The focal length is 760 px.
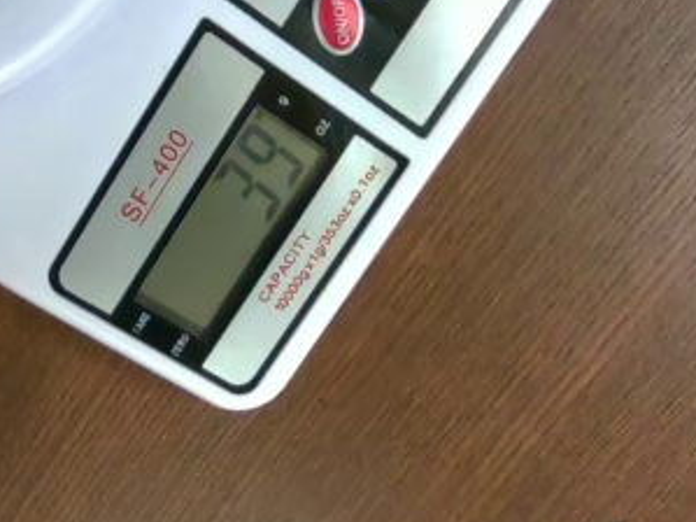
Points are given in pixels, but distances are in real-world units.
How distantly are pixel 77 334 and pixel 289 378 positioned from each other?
0.057 meters

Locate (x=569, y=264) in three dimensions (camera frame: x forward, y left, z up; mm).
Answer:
(203, -56, -1)

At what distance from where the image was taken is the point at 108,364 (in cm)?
19.1

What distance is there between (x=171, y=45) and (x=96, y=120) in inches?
0.89

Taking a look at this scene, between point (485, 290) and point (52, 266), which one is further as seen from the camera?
point (485, 290)

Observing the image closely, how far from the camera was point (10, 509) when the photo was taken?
19.3 cm

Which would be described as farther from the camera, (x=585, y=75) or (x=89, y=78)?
(x=585, y=75)

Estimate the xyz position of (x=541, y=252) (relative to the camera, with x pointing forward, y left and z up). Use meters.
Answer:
(0.202, -0.048, 0.002)

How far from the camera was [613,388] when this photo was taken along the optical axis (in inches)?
8.28

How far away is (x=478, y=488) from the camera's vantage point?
21.0 centimetres

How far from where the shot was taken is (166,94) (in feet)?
0.529

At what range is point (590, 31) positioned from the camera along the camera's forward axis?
0.638 feet

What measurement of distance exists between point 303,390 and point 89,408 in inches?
2.24

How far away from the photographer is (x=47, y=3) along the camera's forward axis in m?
0.143

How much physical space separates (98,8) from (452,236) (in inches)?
3.96

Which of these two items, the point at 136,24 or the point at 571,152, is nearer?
the point at 136,24

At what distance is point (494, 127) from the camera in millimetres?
195

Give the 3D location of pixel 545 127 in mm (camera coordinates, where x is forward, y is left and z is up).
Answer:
(197, -48, 33)

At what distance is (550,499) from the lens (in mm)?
213

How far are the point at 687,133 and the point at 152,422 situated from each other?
15.4cm
